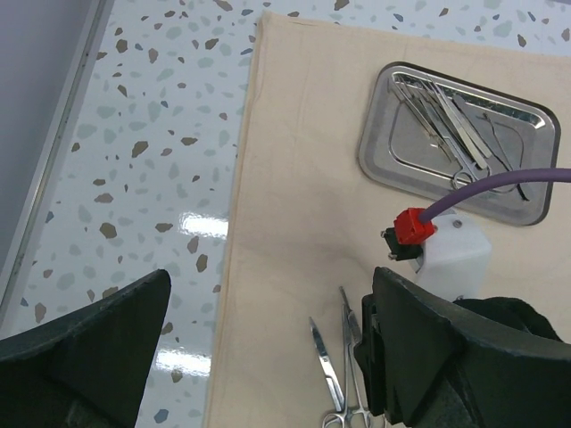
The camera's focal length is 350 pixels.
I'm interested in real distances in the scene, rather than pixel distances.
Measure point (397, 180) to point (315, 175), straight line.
around 10.1 cm
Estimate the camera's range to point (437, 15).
around 47.4 cm
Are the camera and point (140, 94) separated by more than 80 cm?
nope
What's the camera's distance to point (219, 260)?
around 39.4 cm
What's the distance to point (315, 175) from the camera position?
around 41.8 cm
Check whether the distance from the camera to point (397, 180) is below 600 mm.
yep
